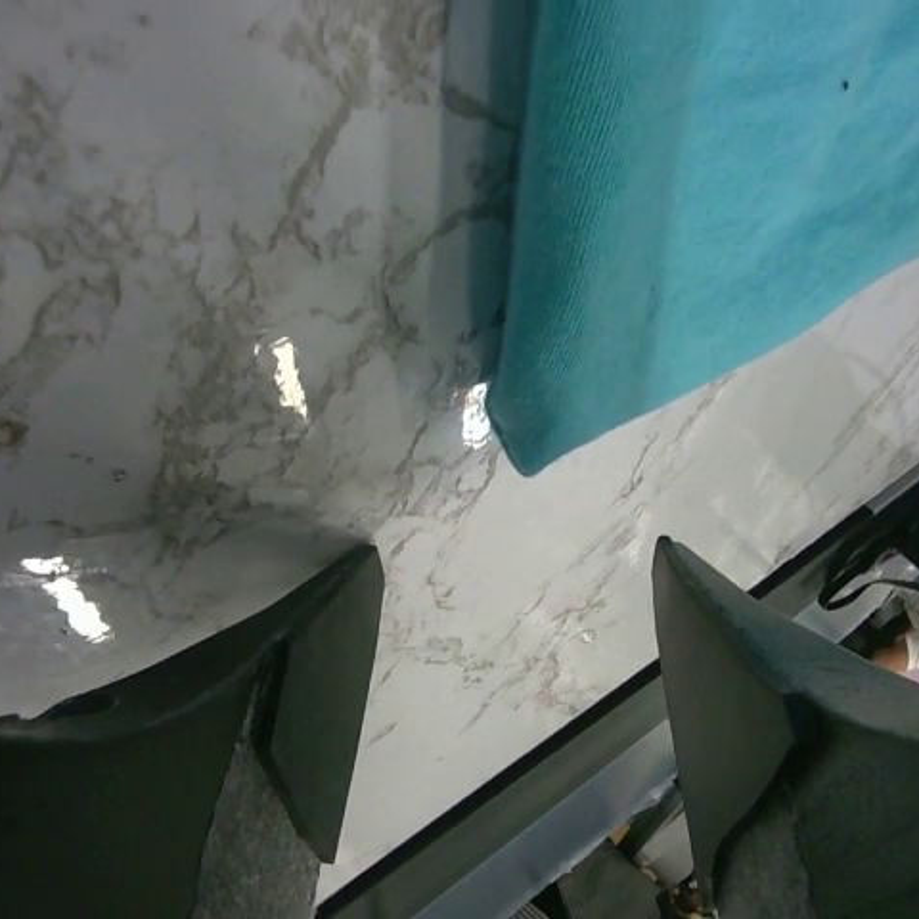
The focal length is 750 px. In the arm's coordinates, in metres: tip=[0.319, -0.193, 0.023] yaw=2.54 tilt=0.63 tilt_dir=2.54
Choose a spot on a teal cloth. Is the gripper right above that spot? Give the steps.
Teal cloth: pixel (734, 161)
Spot straight below the gripper: (461, 500)
Offset right in the picture: about 0.037 m
Offset up in the picture: about 0.073 m
Picture right, in the arm's axes = (cos(yaw), sin(yaw)) = (cos(2.54), sin(2.54)) = (-0.824, 0.566)
Picture up, in the arm's axes = (-sin(yaw), cos(yaw)) = (-0.566, -0.824)
Move = offset right * picture right + offset up * picture up = 0.037 * (-0.824, 0.566) + 0.073 * (-0.566, -0.824) = (-0.072, -0.039) m
New position = tip + move = (0.319, -0.193) + (-0.072, -0.039) = (0.247, -0.232) m
Length of the move = sqrt((-0.072)^2 + (-0.039)^2) = 0.082 m
Lined up (within 0.02 m)? 0.082 >= 0.02, so no
